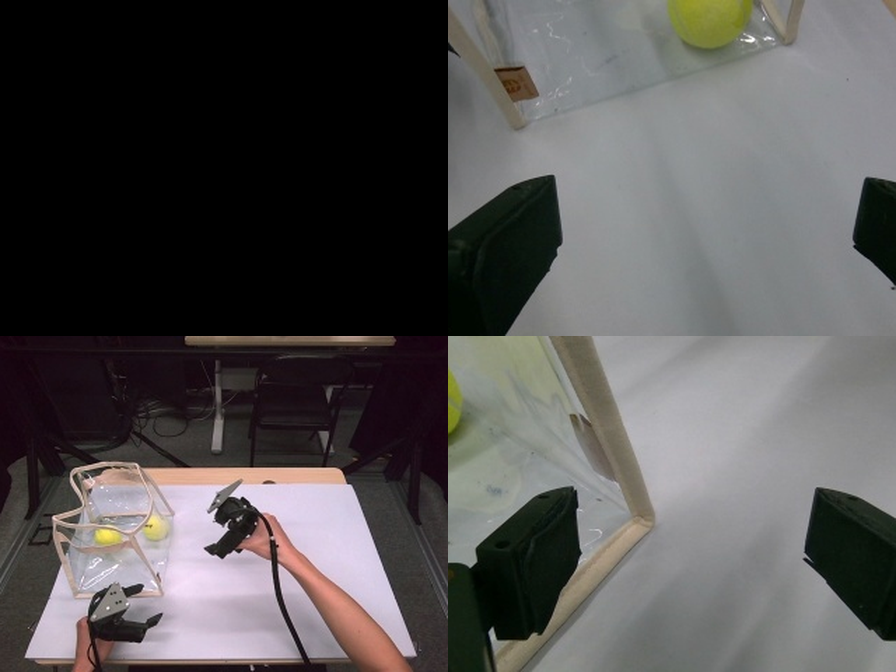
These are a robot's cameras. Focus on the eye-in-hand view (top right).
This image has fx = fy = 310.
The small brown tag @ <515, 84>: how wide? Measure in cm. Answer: 2 centimetres
